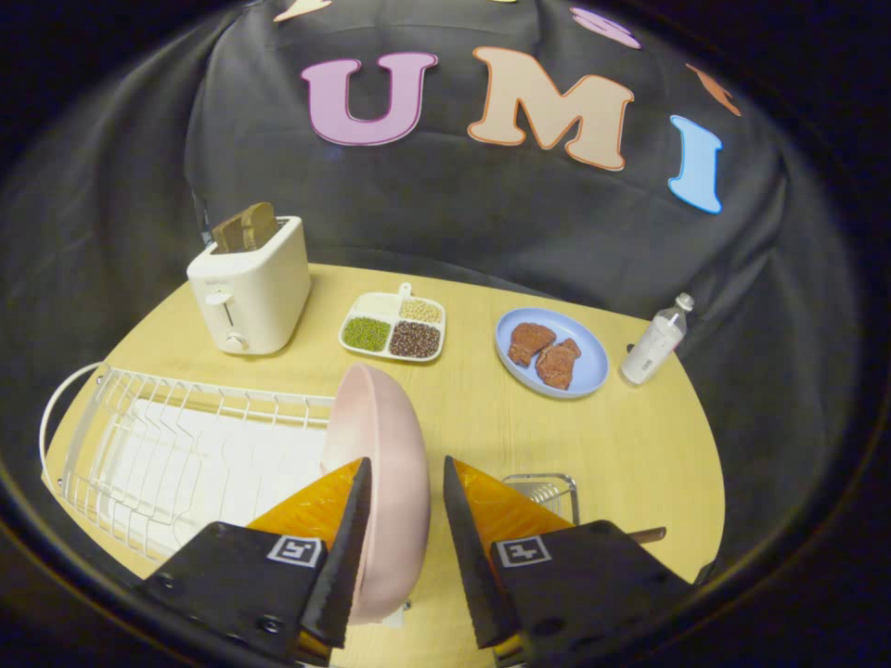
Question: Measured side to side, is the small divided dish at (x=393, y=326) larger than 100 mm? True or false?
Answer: true

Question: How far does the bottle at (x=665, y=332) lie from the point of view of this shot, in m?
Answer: 0.348 m

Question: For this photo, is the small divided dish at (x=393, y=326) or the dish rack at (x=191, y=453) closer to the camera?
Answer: the dish rack

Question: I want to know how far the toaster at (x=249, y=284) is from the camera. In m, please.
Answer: 0.335 m

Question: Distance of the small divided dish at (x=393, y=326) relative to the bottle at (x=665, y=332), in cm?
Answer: 43.2 cm

